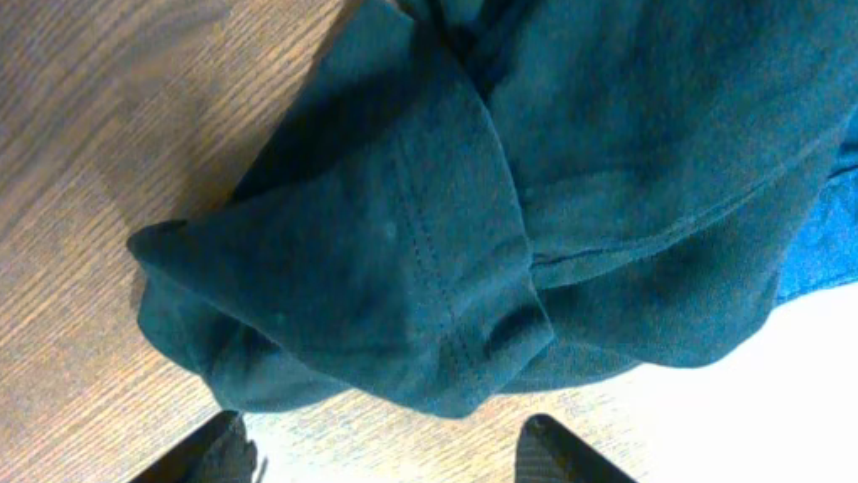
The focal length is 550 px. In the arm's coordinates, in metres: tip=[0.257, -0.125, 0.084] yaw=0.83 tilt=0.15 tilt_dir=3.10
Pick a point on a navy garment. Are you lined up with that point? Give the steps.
Navy garment: pixel (515, 216)
Where the gripper would land: (397, 340)
Gap right in the picture ≈ 0.025 m
Gap up in the picture ≈ 0.030 m
Picture right, in the arm's axes = (cos(yaw), sin(yaw)) = (cos(0.83), sin(0.83)) = (0.675, 0.738)
Picture up, in the arm's axes = (-sin(yaw), cos(yaw)) = (-0.738, 0.675)
Move = gap right × picture right + gap up × picture up = 0.025 × (0.675, 0.738) + 0.030 × (-0.738, 0.675) = (-0.005, 0.039) m
Target = tip + move = (0.257, -0.125) + (-0.005, 0.039) = (0.252, -0.086) m
Distance to move = √((-0.005)² + 0.039²) = 0.039 m
Lined up (within 0.02 m)? 0.039 ≥ 0.02, so no
